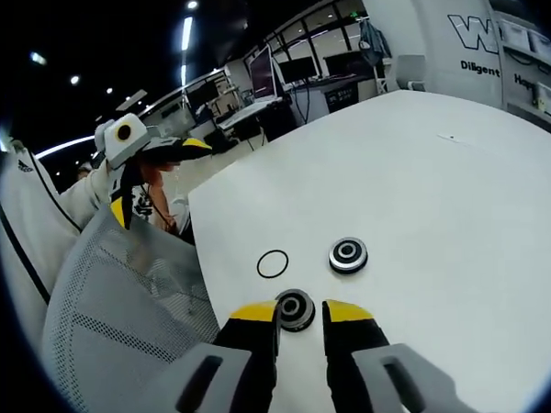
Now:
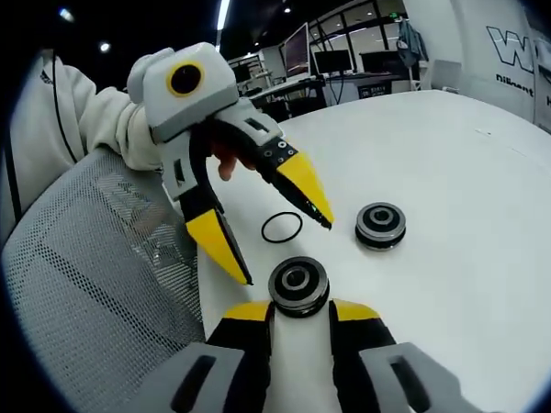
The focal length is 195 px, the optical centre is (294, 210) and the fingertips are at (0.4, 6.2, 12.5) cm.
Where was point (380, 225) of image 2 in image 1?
[347, 258]
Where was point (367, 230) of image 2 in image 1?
[338, 263]
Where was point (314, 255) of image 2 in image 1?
[300, 286]
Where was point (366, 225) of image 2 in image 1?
[337, 259]
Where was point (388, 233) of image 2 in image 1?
[354, 263]
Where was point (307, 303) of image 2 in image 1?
[299, 323]
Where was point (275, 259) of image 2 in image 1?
[272, 291]
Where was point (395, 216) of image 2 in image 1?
[357, 248]
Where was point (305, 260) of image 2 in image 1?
[295, 291]
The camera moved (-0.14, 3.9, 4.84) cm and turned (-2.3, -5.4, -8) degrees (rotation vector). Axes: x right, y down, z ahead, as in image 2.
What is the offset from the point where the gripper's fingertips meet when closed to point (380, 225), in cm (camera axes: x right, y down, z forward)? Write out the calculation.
Same point in image 1: (347, 258)
Lens distortion: too large to triangulate
Depth ≈ 14.1 cm
Right of the camera ≈ 6.7 cm
Down from the camera ≈ 1.2 cm
From the fingertips = (right, down, depth) - fingertips = (6.7, 1.2, 14.1) - (0.4, 6.2, 12.5) = (6.3, -5.0, 1.6) cm
Would the fingertips close on that exact spot? no
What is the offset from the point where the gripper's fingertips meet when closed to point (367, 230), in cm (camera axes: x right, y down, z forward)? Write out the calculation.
Same point in image 1: (338, 263)
Lens distortion: small
Corrected for the turn = (338, 263) rotated by (2.3, 5.4, 8) degrees = (350, 263)
Parallax in y = 263 - 230 = 33 px
Pixels from centre = 263 - 210 = 53 px
Depth = (focal length · move down - pixels from centre · move ahead) / parallax = (195 · 3.9 - 53 · 4.84) / 33 = (760.5 - 256.52) / 33 = 503.98 / 33 = 15.3 cm
Right of the camera ≈ 6.0 cm
Down from the camera ≈ 1.7 cm
From the fingertips = (right, down, depth) - fingertips = (6.0, 1.7, 15.3) - (0.4, 6.2, 12.5) = (5.6, -4.5, 2.8) cm
Would the fingertips close on that exact spot? no
